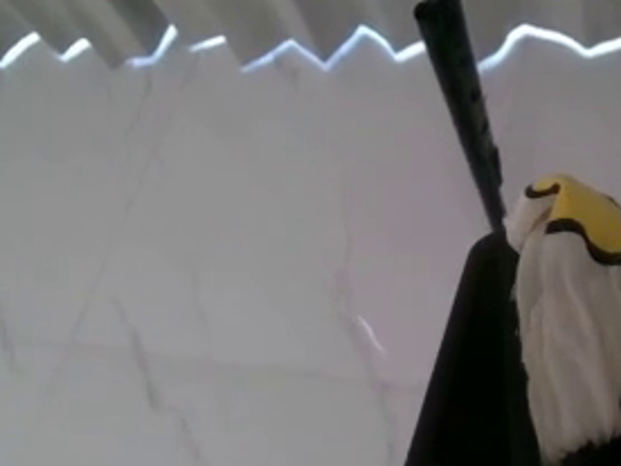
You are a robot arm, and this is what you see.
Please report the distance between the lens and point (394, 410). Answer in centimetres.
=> approx. 121.6 cm
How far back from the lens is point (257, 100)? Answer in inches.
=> approx. 65.4 in
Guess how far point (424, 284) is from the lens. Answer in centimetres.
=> approx. 130.7 cm
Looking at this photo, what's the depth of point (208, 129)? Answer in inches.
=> approx. 65.8 in
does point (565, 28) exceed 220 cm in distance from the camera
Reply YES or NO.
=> NO
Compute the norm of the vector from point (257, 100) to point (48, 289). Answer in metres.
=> approx. 0.582 m
